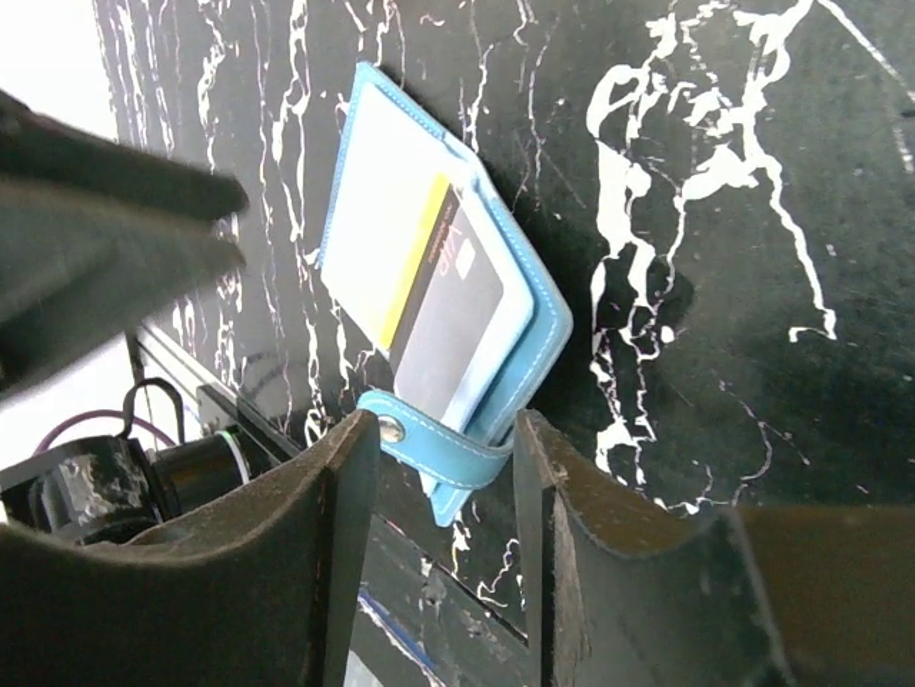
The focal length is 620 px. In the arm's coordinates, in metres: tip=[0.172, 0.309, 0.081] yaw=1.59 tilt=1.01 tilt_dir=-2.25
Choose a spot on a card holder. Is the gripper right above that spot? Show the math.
Card holder: pixel (458, 458)
Spot straight below the gripper: (615, 366)
Offset right in the image ≈ -0.019 m
Offset up in the image ≈ -0.024 m
Image right, in the arm's axes = (cos(yaw), sin(yaw)) = (cos(1.59), sin(1.59)) = (-0.019, 1.000)
Image up, in the arm's axes = (-sin(yaw), cos(yaw)) = (-1.000, -0.019)
Move = offset right × image right + offset up × image up = -0.019 × (-0.019, 1.000) + (-0.024) × (-1.000, -0.019) = (0.024, -0.019) m
Goal = tip + move = (0.172, 0.309) + (0.024, -0.019) = (0.196, 0.290) m
Length of the move = √(0.024² + (-0.019)²) = 0.031 m
Lined up (within 0.02 m)? 0.031 ≥ 0.02, so no
